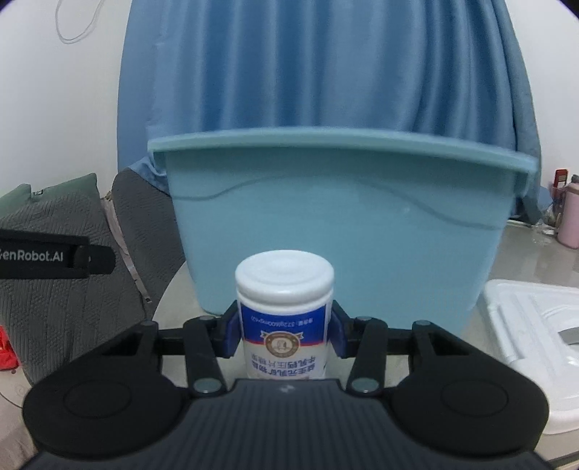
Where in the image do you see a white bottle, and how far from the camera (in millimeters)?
[284, 307], 98 millimeters

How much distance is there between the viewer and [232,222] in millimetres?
199

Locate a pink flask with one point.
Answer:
(570,217)

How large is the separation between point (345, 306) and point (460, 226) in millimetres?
103

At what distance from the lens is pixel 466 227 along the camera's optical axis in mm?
144

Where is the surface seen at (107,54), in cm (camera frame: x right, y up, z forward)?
(-105.2, 110.3, 100.2)

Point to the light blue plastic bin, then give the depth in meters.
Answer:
(337, 224), 0.172 meters

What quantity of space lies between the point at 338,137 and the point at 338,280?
10.0cm

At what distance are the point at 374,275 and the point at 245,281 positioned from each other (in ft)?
0.356

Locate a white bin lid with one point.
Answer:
[536,333]

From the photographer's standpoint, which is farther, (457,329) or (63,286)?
(63,286)

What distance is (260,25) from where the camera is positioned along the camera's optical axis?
67.8cm

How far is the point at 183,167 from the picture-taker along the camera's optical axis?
7.57 inches

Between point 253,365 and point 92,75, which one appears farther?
point 92,75

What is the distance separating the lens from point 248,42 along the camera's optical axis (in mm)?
719

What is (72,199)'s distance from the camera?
0.509 metres

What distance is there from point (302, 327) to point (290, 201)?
0.096m

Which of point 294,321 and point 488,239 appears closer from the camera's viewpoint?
point 294,321

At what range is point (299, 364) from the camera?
0.106 metres

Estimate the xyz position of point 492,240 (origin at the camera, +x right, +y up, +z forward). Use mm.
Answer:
(138, 2, 143)

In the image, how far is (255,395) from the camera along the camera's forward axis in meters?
0.052
